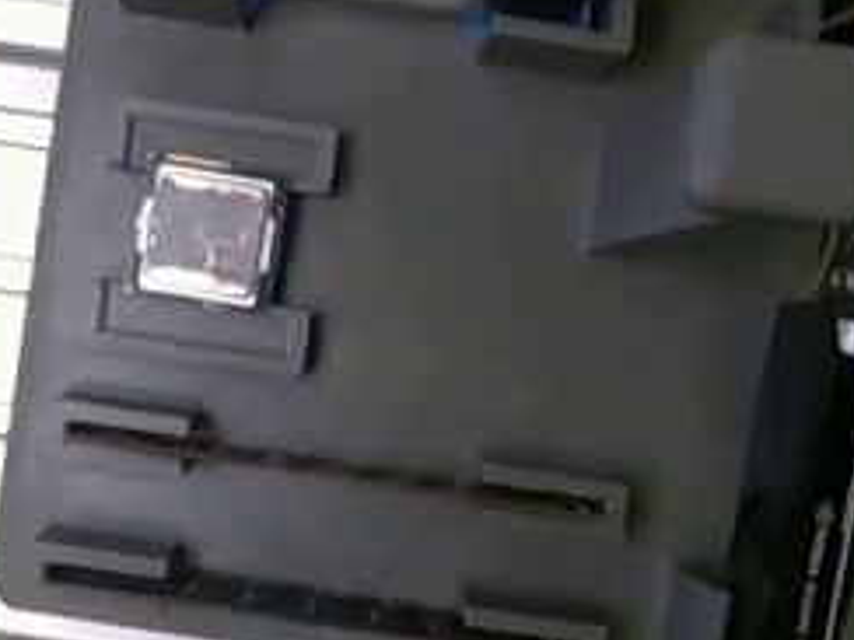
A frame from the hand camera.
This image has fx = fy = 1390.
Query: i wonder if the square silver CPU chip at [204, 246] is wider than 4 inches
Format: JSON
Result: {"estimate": false}
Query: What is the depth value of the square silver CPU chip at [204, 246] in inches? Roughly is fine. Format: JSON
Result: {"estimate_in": 14}
